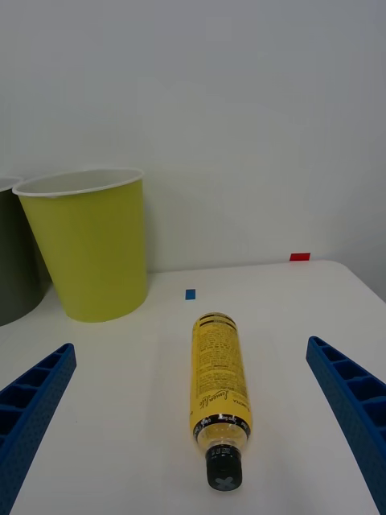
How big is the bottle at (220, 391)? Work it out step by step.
Actual span ~ 20.4 cm
Opposite edges: (220, 313), (220, 490)
Span in pixels = 490 - 313 = 177 px
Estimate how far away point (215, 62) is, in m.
0.526
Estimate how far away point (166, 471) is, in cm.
30.3
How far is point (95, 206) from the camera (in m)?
0.440
